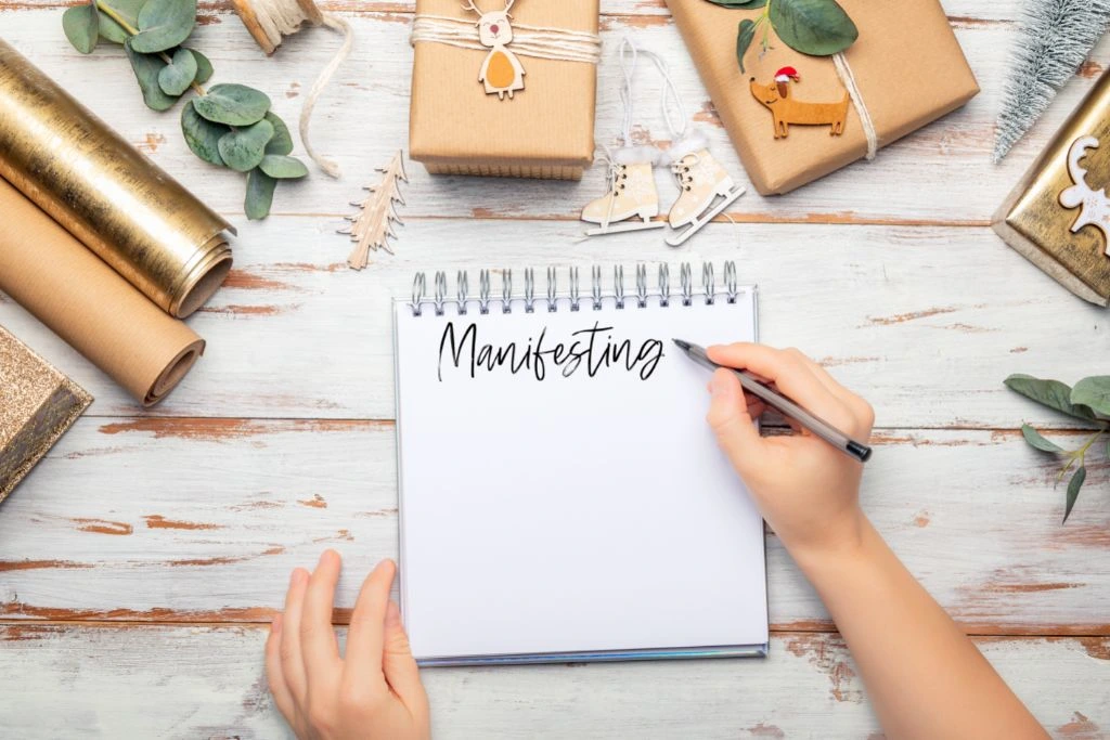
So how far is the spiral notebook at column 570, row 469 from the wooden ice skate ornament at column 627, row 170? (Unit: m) 0.171 metres.
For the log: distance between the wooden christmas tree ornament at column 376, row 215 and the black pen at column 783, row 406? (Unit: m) 0.249 metres.
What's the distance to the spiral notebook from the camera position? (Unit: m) 0.697 metres.
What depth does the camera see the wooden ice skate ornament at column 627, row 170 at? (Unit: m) 0.702 metres.
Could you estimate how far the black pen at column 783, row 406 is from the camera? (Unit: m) 0.645 metres.
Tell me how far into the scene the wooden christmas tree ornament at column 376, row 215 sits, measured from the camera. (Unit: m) 0.700 metres.
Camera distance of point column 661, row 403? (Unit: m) 0.695 metres.
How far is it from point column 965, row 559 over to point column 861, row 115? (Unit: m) 0.256 metres.
